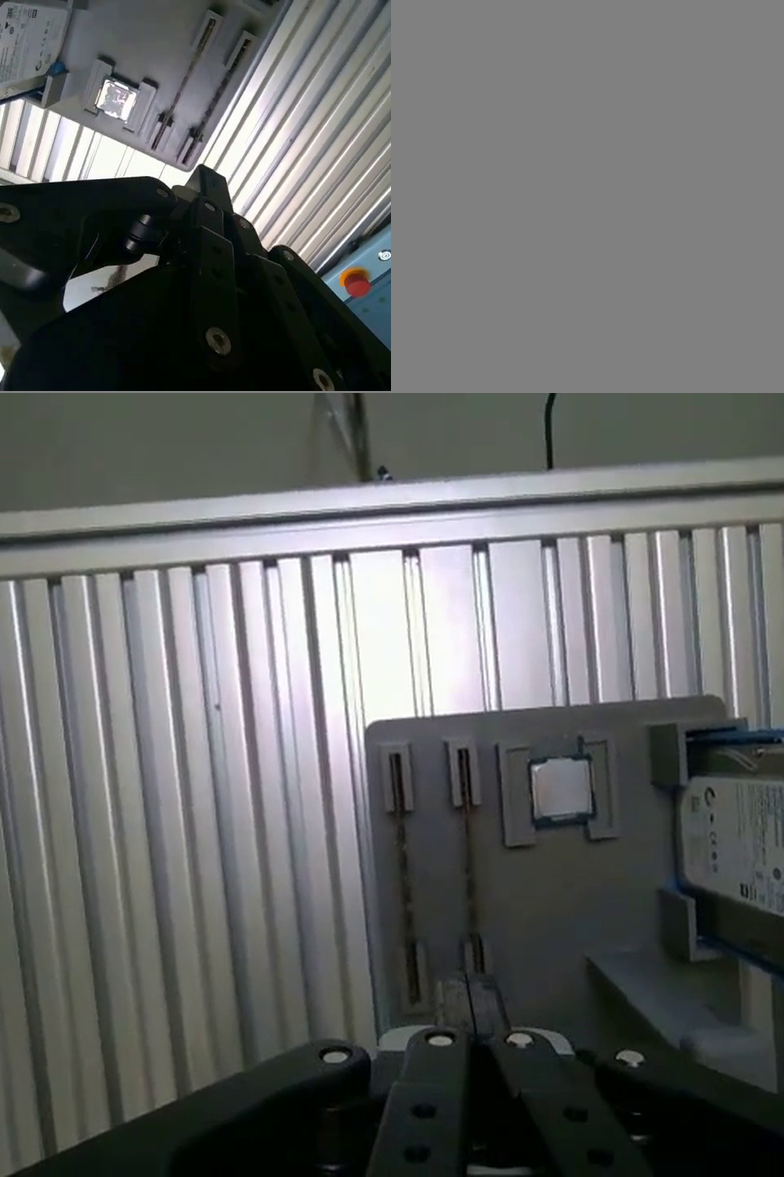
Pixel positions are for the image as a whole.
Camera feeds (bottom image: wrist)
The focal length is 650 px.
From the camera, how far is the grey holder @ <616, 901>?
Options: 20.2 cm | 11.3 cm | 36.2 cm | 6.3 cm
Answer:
36.2 cm
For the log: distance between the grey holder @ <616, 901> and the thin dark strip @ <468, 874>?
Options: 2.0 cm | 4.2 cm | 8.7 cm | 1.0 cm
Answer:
8.7 cm
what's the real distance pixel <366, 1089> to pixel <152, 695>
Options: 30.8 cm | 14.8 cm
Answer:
30.8 cm
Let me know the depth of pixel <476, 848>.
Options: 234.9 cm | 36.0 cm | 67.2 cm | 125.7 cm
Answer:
36.0 cm
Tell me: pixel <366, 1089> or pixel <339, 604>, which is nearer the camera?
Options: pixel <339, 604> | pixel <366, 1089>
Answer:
pixel <366, 1089>
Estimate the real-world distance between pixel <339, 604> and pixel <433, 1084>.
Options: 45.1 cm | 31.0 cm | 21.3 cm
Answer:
31.0 cm
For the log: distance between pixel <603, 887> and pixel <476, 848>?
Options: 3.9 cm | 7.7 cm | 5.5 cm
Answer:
7.7 cm
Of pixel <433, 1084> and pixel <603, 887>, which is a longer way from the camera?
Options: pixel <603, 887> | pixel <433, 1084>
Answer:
pixel <603, 887>
